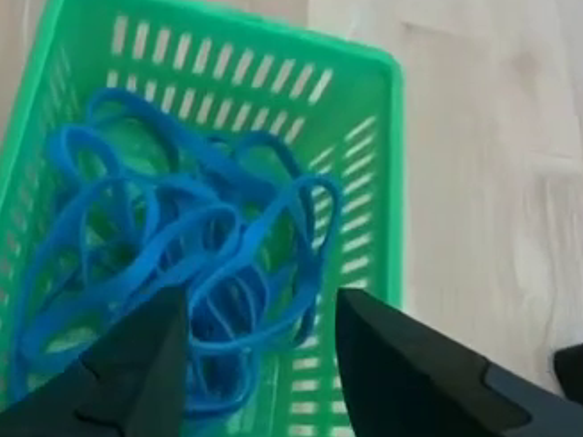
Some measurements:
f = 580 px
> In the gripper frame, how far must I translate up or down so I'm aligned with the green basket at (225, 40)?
4.1cm up
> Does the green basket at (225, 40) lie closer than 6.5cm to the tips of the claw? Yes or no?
no
